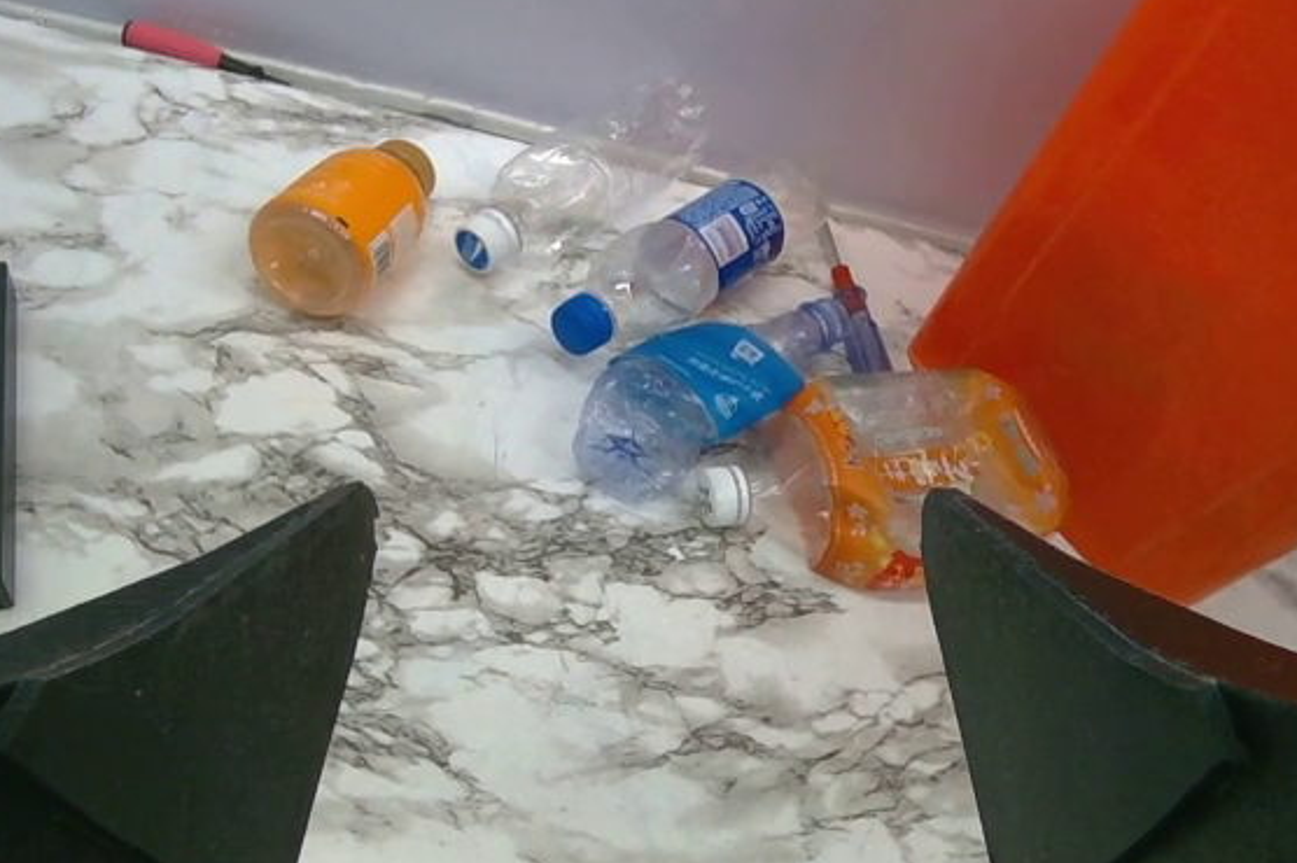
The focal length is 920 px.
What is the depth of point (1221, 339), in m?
0.446
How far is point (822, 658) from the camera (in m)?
0.446
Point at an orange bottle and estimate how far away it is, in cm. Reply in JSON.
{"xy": [346, 220], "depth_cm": 43.3}
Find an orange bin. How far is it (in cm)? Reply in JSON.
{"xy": [1197, 283], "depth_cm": 44.6}
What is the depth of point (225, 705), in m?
0.101
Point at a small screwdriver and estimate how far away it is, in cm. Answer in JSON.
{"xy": [138, 33], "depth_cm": 55.5}
